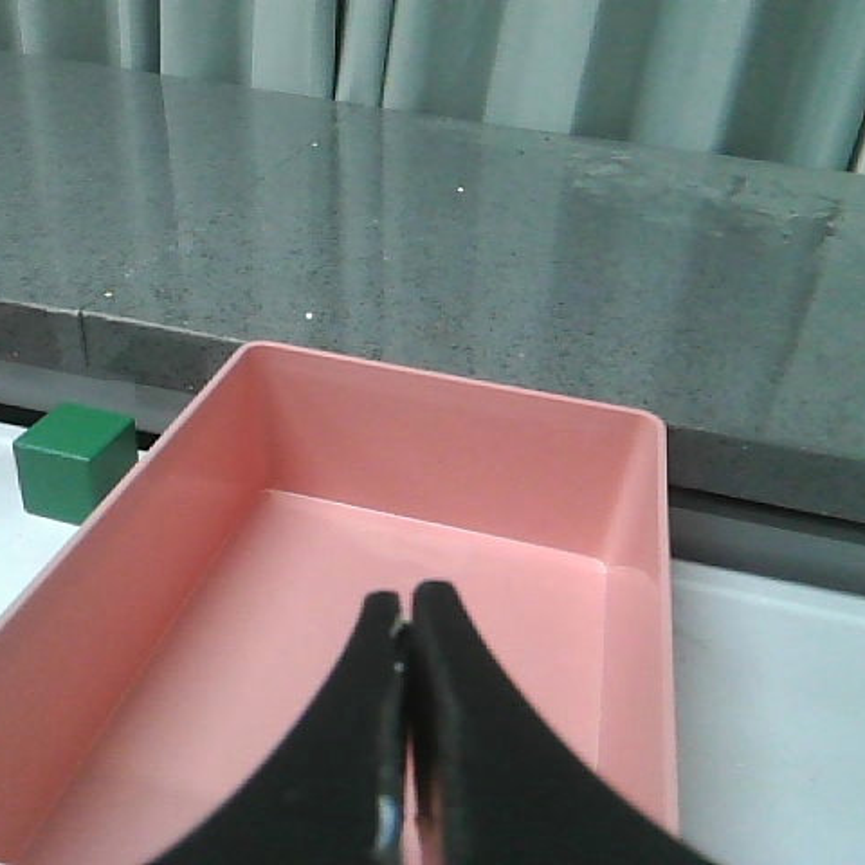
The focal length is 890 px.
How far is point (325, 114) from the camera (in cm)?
102.3
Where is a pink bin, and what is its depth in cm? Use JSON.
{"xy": [319, 478], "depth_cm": 54.3}
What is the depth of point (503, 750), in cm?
7.6
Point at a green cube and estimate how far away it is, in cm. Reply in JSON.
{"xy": [74, 455], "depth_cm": 49.6}
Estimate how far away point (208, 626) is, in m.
0.451
